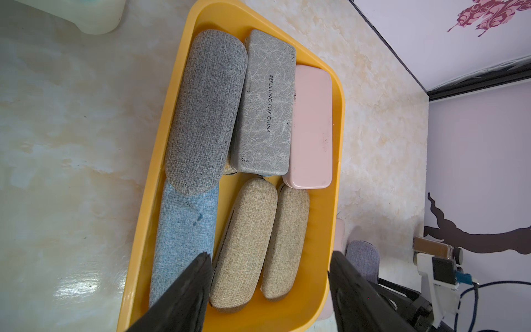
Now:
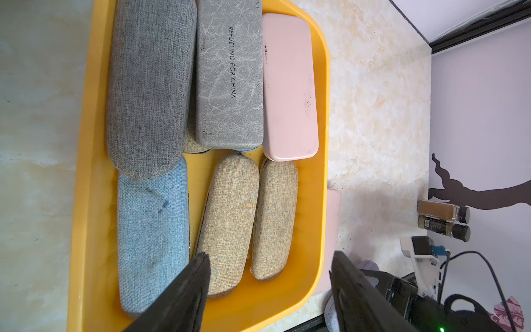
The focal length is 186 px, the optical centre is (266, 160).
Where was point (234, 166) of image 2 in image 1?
[259, 189]
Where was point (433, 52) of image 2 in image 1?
[430, 100]
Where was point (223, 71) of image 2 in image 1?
[262, 110]
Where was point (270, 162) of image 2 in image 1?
[287, 188]
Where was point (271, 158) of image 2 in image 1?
[290, 185]
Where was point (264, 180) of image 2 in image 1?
[280, 204]
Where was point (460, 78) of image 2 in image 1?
[454, 126]
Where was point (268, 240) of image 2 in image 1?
[280, 260]
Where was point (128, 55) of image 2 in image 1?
[194, 94]
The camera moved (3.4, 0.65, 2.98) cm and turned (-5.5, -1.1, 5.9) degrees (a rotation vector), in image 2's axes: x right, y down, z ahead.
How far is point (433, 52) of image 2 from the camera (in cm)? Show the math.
Match in image 1: (430, 100)
Lens distortion: small, but non-square pixels can throw off triangulation
Depth ≈ 70.1 cm
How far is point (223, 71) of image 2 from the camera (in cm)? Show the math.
Match in image 1: (262, 110)
Lens distortion: small, but non-square pixels can throw off triangulation
Depth ≈ 17.9 cm
